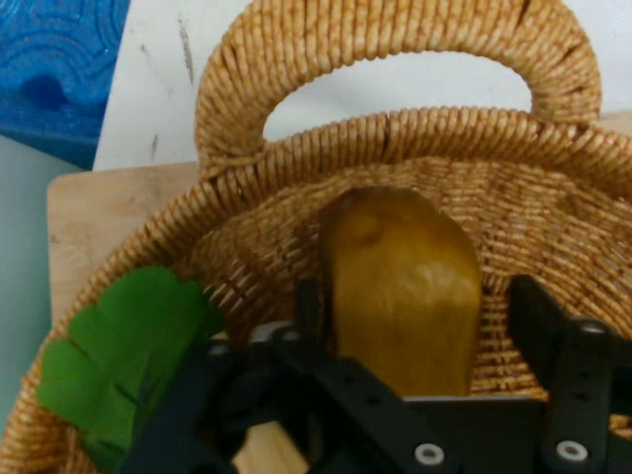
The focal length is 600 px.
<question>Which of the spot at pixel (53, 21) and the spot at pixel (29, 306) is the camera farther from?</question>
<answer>The farther one is the spot at pixel (29, 306).</answer>
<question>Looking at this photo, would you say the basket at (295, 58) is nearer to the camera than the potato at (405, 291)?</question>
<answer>Yes</answer>
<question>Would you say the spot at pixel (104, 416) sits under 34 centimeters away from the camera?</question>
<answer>Yes</answer>
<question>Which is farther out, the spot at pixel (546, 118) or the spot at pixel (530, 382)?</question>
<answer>The spot at pixel (530, 382) is the more distant one.</answer>
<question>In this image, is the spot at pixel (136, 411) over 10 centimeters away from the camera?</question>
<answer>Yes</answer>
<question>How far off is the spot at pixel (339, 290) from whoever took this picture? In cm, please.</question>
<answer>Its depth is about 18.5 centimeters.</answer>
